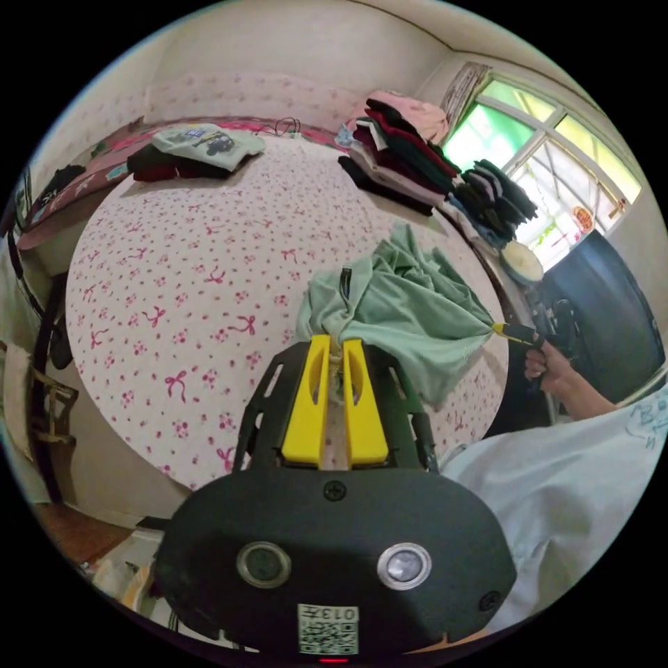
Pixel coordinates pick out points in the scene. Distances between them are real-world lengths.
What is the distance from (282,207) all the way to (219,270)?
0.705 ft

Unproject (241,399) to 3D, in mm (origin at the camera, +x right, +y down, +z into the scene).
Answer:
(-99, 63, 183)

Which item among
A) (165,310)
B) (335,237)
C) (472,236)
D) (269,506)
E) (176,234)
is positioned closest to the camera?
(269,506)

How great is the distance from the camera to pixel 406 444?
63 mm

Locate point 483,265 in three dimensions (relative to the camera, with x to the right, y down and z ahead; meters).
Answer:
(0.682, -0.338, 0.720)

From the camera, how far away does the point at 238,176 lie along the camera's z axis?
1.161ft

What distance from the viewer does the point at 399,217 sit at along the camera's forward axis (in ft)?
1.787

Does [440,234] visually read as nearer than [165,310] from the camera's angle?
No

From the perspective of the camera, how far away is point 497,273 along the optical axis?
2.466 ft

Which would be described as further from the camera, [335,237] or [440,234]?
[440,234]

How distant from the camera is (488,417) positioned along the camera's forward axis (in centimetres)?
31.8

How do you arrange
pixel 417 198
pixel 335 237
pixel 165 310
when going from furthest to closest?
pixel 417 198 > pixel 335 237 > pixel 165 310

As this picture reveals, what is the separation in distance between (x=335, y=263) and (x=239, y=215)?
205 mm

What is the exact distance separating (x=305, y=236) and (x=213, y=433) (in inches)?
13.04

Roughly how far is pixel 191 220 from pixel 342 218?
0.319 meters

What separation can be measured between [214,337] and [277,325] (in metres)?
0.077

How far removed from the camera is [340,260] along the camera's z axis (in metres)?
0.330

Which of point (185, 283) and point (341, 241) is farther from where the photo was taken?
point (341, 241)

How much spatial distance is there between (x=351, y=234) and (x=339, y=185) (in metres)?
0.280

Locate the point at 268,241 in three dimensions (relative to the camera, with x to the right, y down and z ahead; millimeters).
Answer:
(-113, -159, 289)

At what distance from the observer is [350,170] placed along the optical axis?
0.571 meters

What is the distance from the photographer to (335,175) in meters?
0.538

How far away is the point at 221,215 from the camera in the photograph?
0.279 metres
